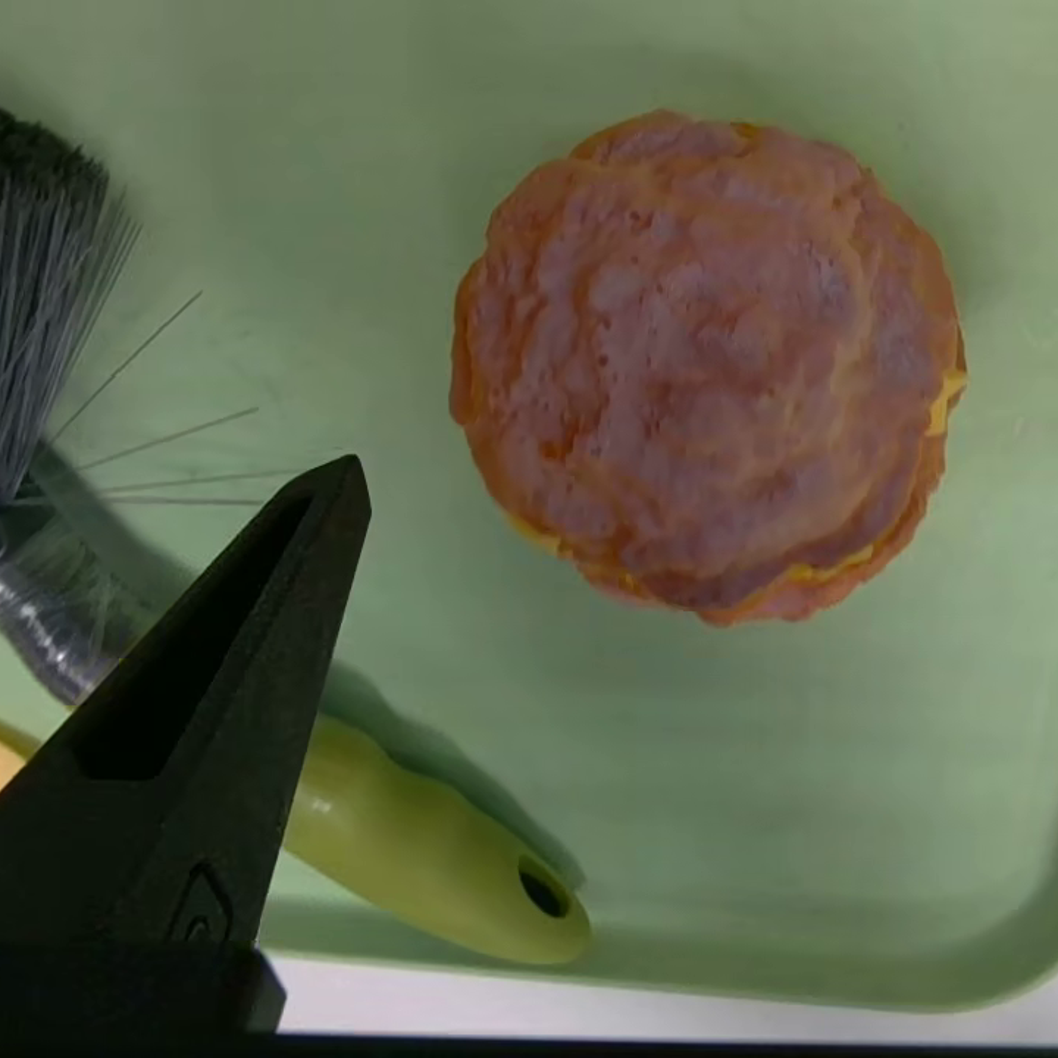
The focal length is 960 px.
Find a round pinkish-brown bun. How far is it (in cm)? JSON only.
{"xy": [711, 376], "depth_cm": 10.8}
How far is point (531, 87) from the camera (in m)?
0.151
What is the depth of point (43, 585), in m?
0.169
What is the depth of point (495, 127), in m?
0.154
